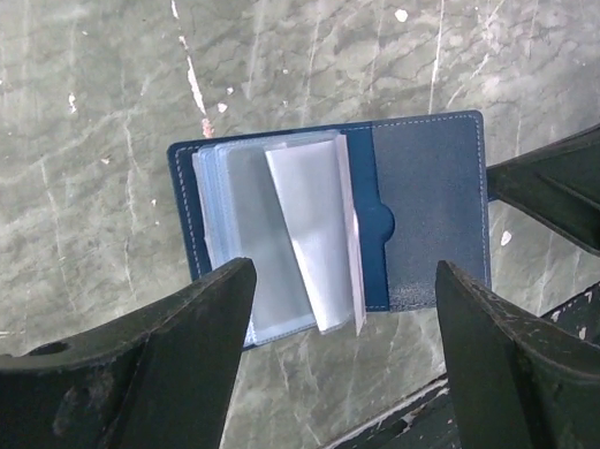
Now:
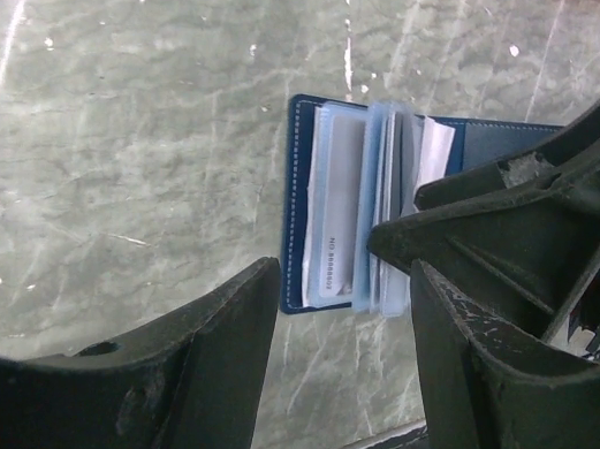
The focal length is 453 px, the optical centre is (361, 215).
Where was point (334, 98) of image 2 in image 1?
[187, 127]
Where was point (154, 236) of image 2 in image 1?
[17, 323]
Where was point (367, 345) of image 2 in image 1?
[294, 365]
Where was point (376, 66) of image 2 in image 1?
[230, 79]
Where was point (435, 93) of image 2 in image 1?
[312, 89]
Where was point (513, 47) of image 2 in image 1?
[399, 12]
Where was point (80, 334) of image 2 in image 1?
out of view
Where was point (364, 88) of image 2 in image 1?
[221, 106]
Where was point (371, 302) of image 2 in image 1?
moved
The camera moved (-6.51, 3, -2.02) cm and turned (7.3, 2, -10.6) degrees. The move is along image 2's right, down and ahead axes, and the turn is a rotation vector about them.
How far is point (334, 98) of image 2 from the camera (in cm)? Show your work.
Same point in image 1: (187, 127)
Lens distortion: small
Without the rotation = (187, 127) rotated by (-7.3, -2, 10.6) degrees = (186, 153)
Parallax in x = 186 - 334 = -148 px
Pixels from centre = 186 - 361 = -175 px
Depth = (focal length * move right - pixels from centre * move ahead) / parallax = (453 * (-6.51) - (-175) * (-2.02)) / (-148) = (-2949.03 - 353.5) / (-148) = -3302.53 / (-148) = 22.3 cm
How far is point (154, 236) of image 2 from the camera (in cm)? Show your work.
Same point in image 1: (17, 323)
Lens distortion: small
Without the rotation = (17, 323) rotated by (-7.3, -2, 10.6) degrees = (-40, 318)
Parallax in x = -40 - 154 = -194 px
Pixels from centre = -40 - 361 = -401 px
Depth = (focal length * move right - pixels from centre * move ahead) / parallax = (453 * (-6.51) - (-401) * (-2.02)) / (-194) = (-2949.03 - 810.02) / (-194) = -3759.05 / (-194) = 19.4 cm
